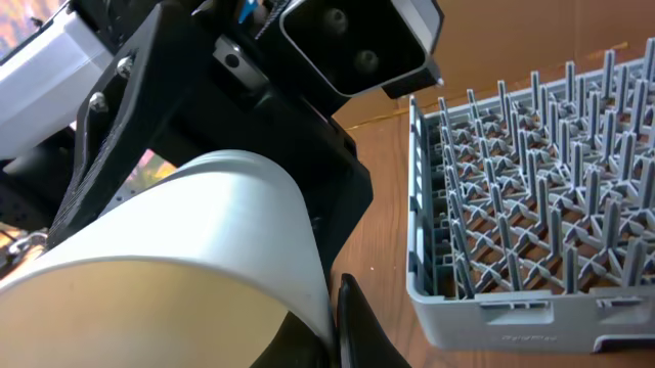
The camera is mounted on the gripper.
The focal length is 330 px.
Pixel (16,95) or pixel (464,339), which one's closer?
pixel (16,95)

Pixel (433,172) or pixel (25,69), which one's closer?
pixel (25,69)

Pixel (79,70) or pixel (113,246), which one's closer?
pixel (113,246)

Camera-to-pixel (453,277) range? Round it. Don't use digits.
eighteen inches

